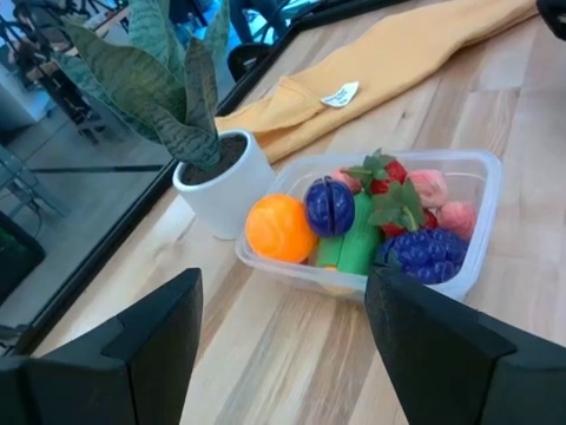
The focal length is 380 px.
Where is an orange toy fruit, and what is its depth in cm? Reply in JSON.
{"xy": [282, 240], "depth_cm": 27.6}
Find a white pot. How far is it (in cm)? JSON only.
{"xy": [222, 200], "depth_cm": 36.6}
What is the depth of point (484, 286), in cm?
24.7
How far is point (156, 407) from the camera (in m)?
0.07
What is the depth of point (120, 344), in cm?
6.3
